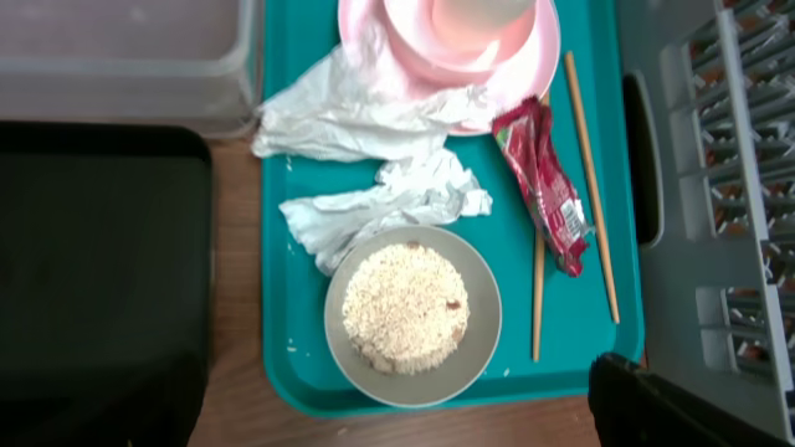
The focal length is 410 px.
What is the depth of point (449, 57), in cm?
32.9
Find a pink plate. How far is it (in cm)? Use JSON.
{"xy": [519, 80], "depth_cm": 33.3}
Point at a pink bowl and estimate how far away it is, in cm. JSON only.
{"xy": [451, 67], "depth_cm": 29.1}
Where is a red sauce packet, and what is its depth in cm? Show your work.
Position in the image: (523, 126)
Endpoints: (515, 108), (582, 252)
Size in the image = √((582 - 515)² + (252 - 108)²) = 159 px
Real size ≈ 13.0 cm
Depth = focal length · real size / size in the image = 410 · 13.0 / 159 = 33.5 cm
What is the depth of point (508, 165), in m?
0.343
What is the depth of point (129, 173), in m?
0.292
